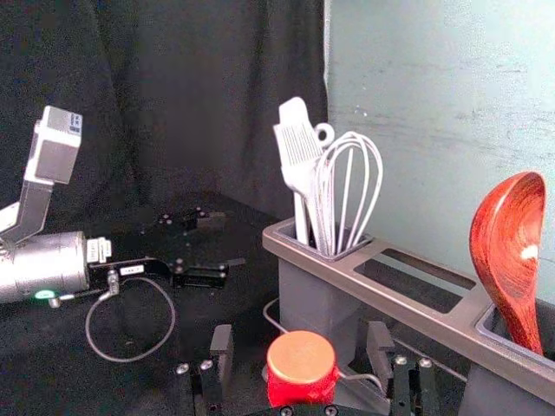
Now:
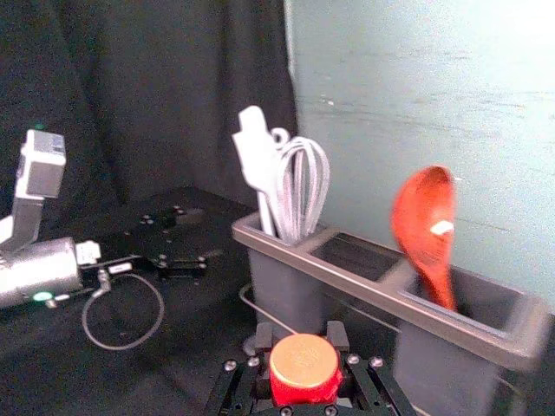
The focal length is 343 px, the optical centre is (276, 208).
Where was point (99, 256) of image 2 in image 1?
[110, 254]
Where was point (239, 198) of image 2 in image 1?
[263, 207]
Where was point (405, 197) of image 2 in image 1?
[492, 207]
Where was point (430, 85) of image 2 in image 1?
[476, 99]
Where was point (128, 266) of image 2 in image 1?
[141, 269]
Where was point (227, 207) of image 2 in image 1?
[250, 216]
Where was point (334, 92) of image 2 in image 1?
[369, 103]
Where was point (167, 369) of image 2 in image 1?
[172, 388]
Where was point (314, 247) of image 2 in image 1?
[357, 262]
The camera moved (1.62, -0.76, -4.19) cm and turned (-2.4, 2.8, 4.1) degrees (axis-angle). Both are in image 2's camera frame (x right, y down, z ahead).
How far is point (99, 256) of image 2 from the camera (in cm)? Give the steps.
Match in image 1: (110, 254)
Lens distortion: small
With the camera's turn undone = (110, 254) rotated by (2.4, -2.8, -4.1) degrees = (93, 253)
Shift in x = 93 − 99 = -6 px, too small to triangulate
Depth ≈ 36.4 cm
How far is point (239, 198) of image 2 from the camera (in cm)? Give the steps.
Match in image 1: (263, 207)
Lens distortion: small
With the camera's turn undone = (263, 207) rotated by (2.4, -2.8, -4.1) degrees = (246, 194)
Shift in x = 246 − 239 = 7 px, too small to triangulate
Depth ≈ 101.1 cm
